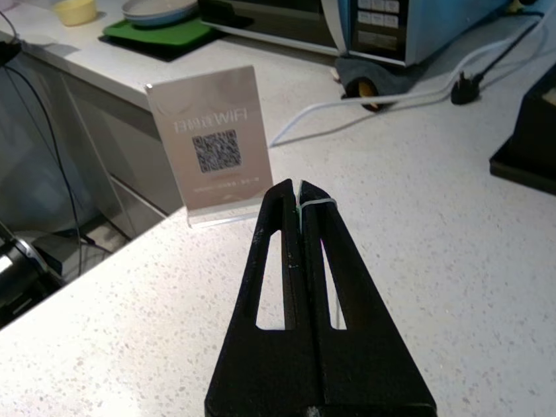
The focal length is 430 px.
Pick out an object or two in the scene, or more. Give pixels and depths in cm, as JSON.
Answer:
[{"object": "QR sign", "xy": [212, 144], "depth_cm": 40.8}]

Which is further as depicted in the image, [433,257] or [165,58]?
[165,58]

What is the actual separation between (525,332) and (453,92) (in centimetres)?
34.0

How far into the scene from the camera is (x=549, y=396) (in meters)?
0.289

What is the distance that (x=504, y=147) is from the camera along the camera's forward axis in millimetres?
457

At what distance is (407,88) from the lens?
0.603 meters

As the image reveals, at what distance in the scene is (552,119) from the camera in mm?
394

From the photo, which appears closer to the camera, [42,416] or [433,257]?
[42,416]

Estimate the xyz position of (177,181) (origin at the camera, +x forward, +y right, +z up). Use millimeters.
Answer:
(425, -100, 27)

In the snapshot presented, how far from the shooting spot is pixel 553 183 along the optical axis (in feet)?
1.372

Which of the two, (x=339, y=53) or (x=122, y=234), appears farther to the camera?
(x=122, y=234)

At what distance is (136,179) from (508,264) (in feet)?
3.103

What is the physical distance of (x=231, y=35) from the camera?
848 mm

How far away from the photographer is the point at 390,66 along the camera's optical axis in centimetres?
62.0

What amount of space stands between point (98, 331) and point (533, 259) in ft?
1.231

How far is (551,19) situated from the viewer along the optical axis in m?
0.713

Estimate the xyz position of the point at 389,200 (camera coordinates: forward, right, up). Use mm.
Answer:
(446, 113, 8)

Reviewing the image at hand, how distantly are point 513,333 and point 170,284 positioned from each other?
0.924ft
